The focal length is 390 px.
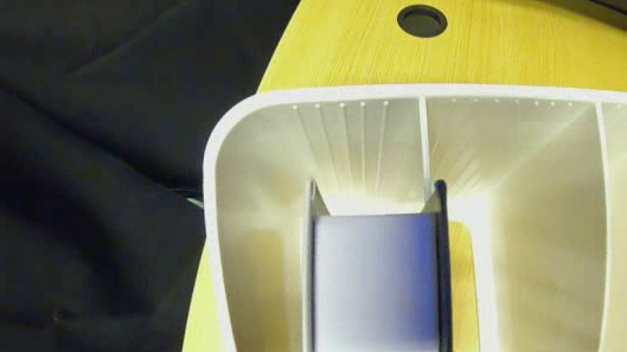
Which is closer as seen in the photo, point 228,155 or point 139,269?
point 228,155

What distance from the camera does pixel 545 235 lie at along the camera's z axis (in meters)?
0.194

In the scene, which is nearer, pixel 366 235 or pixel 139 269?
pixel 366 235

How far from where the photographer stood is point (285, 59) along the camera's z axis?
384 mm

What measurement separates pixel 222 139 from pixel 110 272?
1.618 feet

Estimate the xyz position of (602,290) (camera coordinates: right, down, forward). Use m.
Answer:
(0.129, 0.059, 0.128)

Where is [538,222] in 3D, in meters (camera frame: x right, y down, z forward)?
(0.138, 0.032, 0.203)

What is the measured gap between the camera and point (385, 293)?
0.333ft

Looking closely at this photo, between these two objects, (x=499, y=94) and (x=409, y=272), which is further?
(x=499, y=94)

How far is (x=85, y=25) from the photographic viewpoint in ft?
1.122

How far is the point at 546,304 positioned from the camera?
187 mm

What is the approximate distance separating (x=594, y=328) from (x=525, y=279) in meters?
0.094

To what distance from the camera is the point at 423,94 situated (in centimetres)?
13.9

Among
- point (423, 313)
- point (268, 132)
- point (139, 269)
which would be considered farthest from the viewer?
point (139, 269)

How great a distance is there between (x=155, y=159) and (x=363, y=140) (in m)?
0.484

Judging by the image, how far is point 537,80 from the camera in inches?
13.52

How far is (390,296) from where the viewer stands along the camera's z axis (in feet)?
0.331

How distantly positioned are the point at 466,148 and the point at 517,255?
0.373 feet

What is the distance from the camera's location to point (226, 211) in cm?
14.9

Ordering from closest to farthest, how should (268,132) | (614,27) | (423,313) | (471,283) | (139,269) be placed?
(423,313)
(268,132)
(471,283)
(614,27)
(139,269)

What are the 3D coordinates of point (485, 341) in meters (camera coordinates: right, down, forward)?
(0.140, 0.160, 0.267)

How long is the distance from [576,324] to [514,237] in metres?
0.103

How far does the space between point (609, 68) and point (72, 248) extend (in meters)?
0.745
